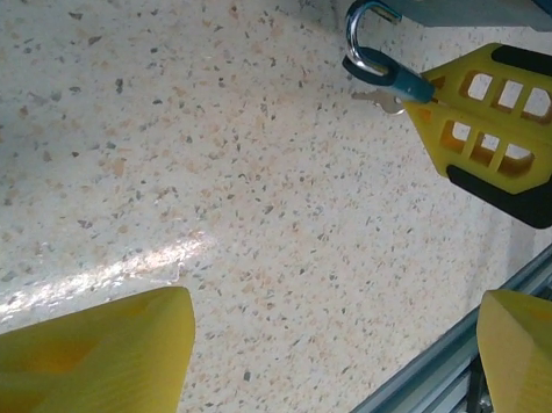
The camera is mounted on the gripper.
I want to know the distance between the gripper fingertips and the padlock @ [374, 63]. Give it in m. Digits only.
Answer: 0.078
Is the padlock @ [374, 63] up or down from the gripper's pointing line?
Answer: up
